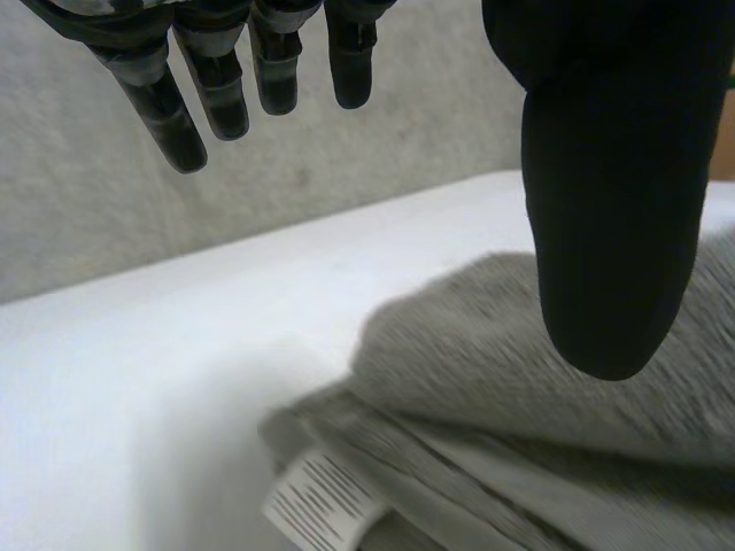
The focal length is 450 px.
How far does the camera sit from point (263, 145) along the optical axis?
0.67 meters

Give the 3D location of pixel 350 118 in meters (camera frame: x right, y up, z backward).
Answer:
(-0.029, 0.260, -0.727)

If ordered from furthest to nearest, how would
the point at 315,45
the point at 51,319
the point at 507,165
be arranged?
the point at 507,165 → the point at 315,45 → the point at 51,319

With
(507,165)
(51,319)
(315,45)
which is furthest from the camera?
(507,165)

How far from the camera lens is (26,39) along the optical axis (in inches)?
19.69

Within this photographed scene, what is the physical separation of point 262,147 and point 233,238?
0.14m

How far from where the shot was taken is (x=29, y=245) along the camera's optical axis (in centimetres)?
54.4

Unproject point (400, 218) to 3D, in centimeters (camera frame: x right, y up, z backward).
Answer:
(4.6, 8.9, -66.2)

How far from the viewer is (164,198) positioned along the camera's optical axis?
0.61m

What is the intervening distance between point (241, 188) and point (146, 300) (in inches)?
9.18

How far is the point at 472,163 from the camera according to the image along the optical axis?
0.89 m

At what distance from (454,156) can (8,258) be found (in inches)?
27.87

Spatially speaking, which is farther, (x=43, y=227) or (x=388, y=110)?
(x=388, y=110)

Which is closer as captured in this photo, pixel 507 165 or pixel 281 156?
pixel 281 156

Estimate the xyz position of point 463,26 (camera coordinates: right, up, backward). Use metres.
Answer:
(0.169, 0.450, -0.797)

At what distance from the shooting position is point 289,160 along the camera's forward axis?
691mm

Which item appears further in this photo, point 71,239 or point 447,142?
point 447,142

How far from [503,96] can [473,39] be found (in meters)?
0.13

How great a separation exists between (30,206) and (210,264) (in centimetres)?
21.8

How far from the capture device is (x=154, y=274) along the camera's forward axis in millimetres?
580

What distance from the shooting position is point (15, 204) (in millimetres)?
529

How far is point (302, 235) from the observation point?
645 millimetres

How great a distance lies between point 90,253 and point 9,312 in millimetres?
111
